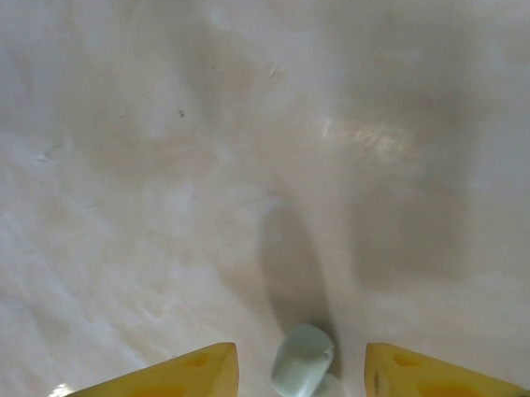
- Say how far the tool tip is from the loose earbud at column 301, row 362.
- approx. 1.1 centimetres
